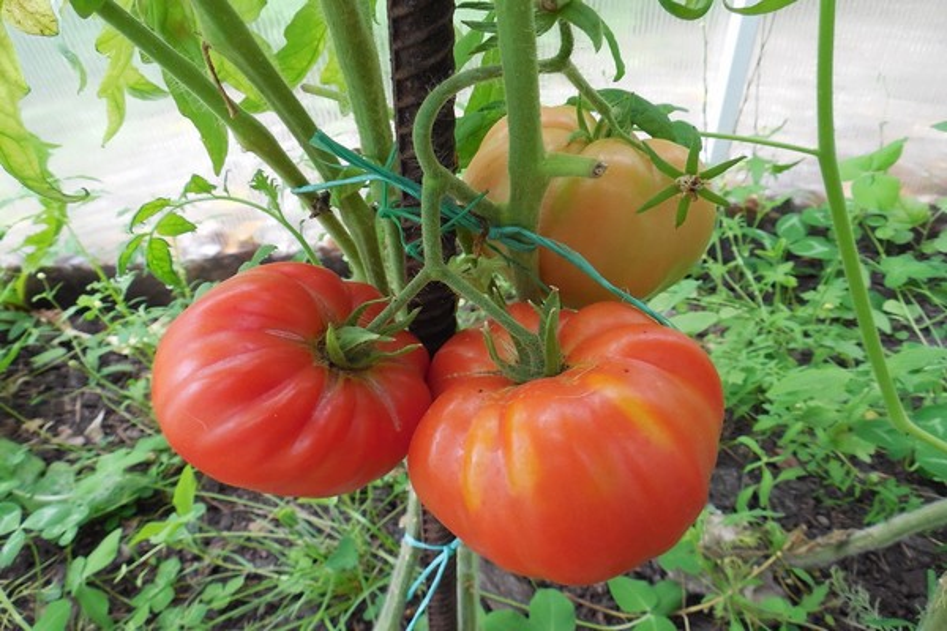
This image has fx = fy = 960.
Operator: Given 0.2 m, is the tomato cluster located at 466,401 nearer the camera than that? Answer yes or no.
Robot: No.
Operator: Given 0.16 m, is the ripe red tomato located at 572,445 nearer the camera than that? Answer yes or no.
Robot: No.
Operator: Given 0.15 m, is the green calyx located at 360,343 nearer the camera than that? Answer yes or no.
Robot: No.
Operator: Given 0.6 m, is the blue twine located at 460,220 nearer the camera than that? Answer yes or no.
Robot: Yes.
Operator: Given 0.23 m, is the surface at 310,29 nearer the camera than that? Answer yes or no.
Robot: No.
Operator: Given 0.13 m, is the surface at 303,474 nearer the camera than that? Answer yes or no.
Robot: No.
